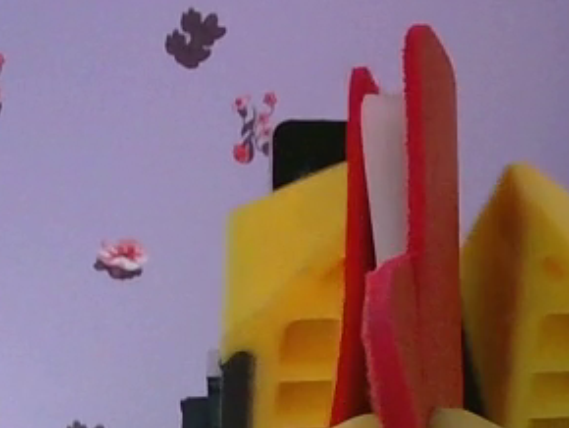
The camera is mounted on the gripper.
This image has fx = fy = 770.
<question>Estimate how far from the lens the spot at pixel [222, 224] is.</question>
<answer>about 28.5 inches</answer>
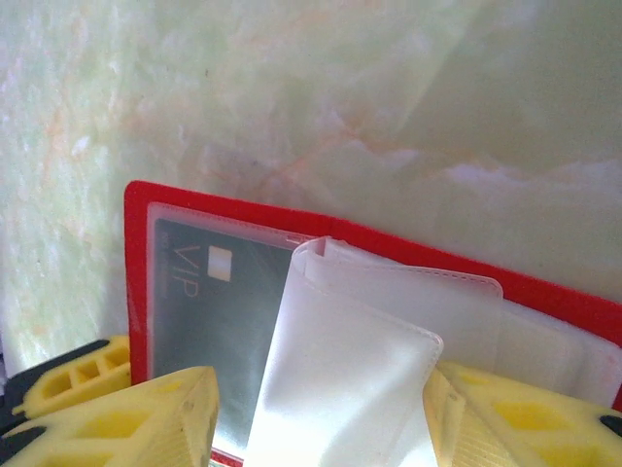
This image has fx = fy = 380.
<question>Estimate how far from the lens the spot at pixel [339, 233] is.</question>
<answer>about 4.4 inches</answer>
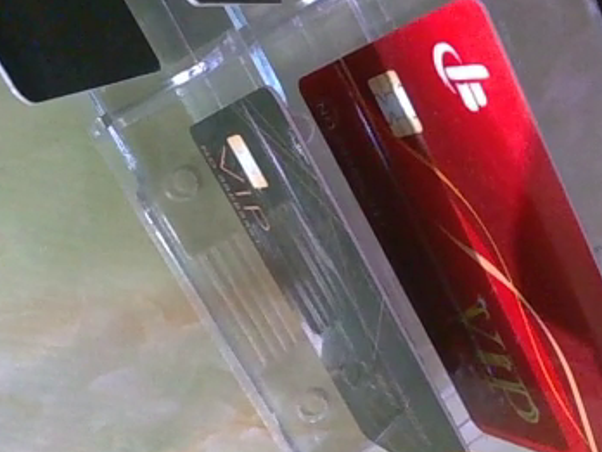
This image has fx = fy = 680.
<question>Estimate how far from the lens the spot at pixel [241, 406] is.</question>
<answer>about 6.4 inches</answer>
